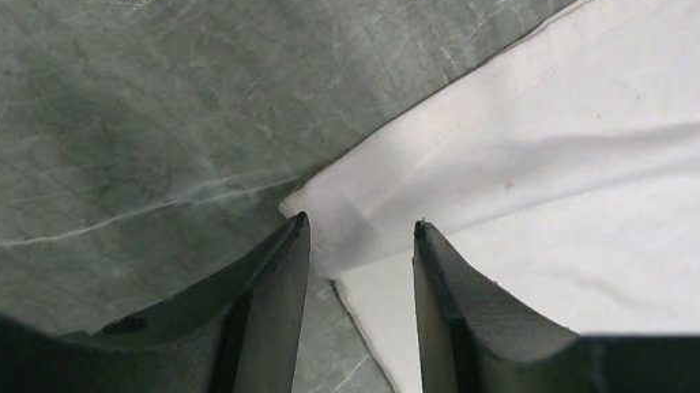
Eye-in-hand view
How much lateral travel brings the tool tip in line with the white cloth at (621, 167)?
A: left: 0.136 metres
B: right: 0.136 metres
B
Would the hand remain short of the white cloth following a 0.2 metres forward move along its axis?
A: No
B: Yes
A
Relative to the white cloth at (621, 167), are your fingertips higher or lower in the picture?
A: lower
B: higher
A
